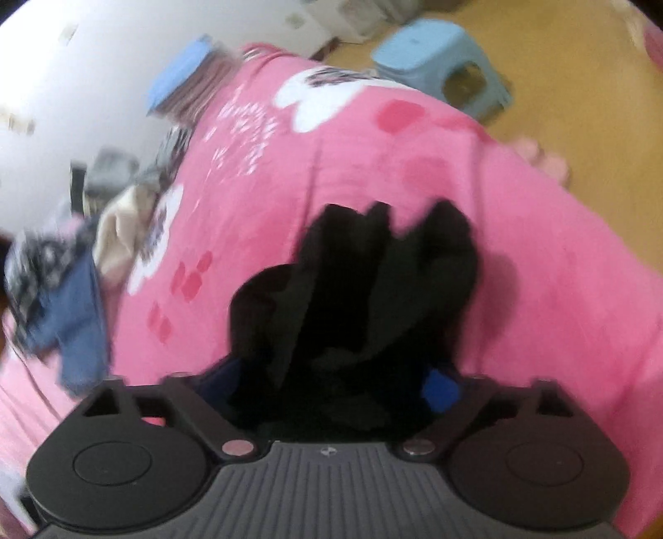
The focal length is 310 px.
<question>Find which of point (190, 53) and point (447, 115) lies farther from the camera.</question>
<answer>Point (190, 53).</answer>
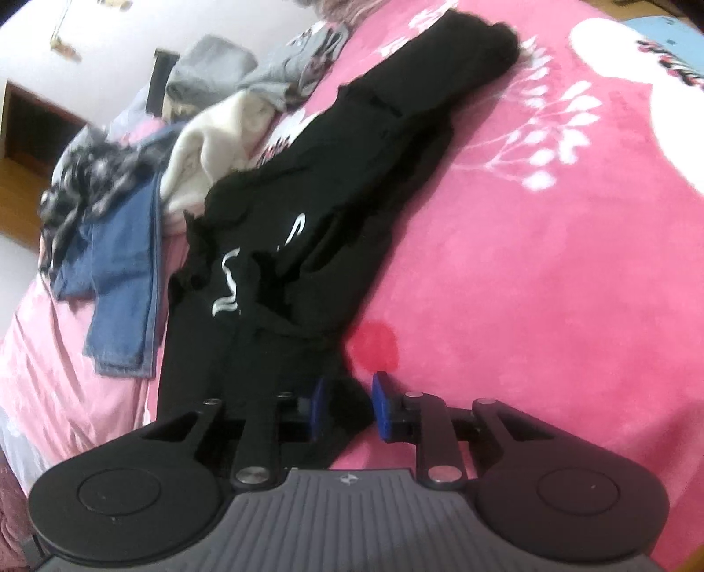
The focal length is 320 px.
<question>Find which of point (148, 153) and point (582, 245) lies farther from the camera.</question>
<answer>Point (148, 153).</answer>
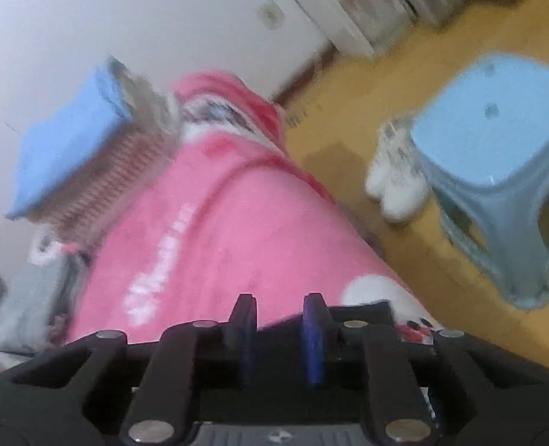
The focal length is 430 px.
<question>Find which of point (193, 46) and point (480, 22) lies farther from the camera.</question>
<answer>Point (193, 46).</answer>
